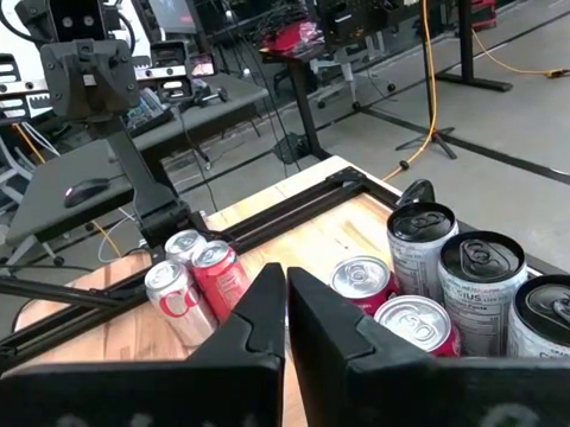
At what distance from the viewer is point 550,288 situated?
250 mm

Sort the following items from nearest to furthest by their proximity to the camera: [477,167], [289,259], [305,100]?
[289,259], [477,167], [305,100]

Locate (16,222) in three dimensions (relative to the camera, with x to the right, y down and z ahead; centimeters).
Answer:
(-73.6, 2.4, 99.4)

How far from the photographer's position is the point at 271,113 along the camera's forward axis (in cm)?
373.3

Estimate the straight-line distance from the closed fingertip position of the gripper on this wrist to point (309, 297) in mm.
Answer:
27

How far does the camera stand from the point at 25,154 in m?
2.62

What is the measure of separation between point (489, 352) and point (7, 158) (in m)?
3.00

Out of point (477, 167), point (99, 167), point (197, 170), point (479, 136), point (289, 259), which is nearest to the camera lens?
point (289, 259)

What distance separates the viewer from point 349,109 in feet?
11.48

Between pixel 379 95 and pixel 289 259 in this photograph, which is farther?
pixel 379 95

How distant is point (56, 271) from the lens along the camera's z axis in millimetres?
2512

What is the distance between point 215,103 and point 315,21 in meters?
1.79

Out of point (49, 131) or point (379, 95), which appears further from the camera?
point (379, 95)

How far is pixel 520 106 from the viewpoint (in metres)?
2.71

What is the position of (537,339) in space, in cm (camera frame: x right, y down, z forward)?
(14.4, 7.3, 23.0)

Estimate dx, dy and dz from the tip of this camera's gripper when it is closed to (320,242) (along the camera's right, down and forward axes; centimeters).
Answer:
(5.7, 3.2, 56.8)

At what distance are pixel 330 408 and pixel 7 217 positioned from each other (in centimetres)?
306.0

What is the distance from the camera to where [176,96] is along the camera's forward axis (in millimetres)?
386

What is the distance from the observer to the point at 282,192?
83.7 centimetres

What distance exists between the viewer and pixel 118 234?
271.6 cm

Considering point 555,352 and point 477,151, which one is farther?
point 477,151

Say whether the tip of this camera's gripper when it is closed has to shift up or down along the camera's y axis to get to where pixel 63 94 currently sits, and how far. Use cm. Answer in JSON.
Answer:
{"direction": "up", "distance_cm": 11.8}

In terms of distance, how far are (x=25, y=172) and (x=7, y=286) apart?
235.3cm

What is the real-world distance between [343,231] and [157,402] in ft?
2.16

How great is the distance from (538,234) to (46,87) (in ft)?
6.35

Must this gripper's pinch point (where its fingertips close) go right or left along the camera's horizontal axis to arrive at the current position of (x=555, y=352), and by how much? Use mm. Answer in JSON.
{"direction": "right", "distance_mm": 147}

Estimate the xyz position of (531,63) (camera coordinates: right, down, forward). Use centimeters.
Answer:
(196.0, -120.2, 320.7)
